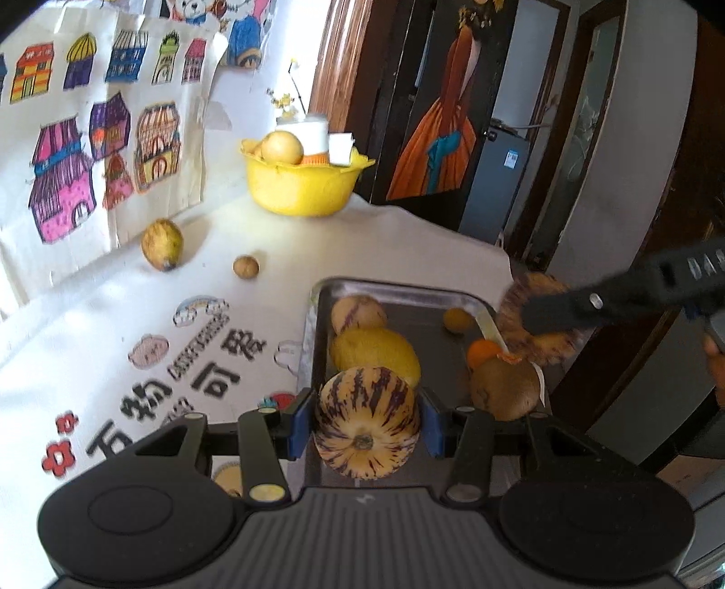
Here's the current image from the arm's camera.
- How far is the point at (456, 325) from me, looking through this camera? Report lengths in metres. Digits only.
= 0.332
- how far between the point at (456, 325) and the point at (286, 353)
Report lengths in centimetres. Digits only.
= 16.9
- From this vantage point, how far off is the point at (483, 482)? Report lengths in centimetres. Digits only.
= 6.1
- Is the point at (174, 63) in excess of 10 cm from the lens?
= Yes.
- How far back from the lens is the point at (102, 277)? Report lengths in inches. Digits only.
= 11.2
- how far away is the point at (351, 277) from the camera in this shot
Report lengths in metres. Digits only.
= 0.398
